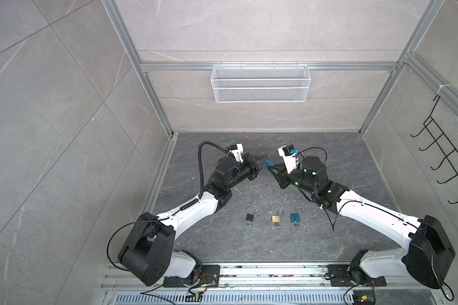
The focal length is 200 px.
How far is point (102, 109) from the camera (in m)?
0.731
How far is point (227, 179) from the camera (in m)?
0.650
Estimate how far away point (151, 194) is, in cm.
100.6
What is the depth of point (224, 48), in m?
0.887
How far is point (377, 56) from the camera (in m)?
0.922
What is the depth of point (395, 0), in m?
0.762
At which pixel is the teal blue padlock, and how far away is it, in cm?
(294, 216), 89.4 cm
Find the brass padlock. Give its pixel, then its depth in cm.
(276, 218), 89.2 cm
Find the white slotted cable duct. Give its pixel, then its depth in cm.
(119, 297), 71.1 cm
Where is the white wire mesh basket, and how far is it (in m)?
(227, 87), 0.956 m
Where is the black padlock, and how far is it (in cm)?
(249, 217), 88.6 cm
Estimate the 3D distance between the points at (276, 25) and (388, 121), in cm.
73.7
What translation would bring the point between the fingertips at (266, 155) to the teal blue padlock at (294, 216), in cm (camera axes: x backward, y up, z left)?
-10.9, -27.4, -12.9
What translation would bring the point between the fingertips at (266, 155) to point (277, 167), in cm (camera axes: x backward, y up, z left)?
6.9, -3.8, -3.3
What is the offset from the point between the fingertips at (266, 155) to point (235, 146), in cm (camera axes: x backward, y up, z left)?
1.0, 3.5, 12.1
